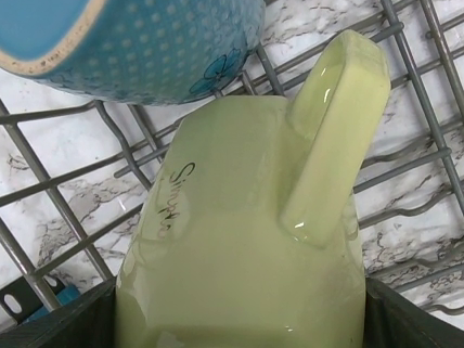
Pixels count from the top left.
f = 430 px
1. If the arm must grab whichever item is horizontally nearer the left edge of the image, which does it take, the yellow mug at <242, 294> or the blue mug at <143, 36>?
the blue mug
2. If a tool must reach the blue mug at <143, 36> from the side facing the yellow mug at <242, 294>, is that right or left, from the camera's view?
right
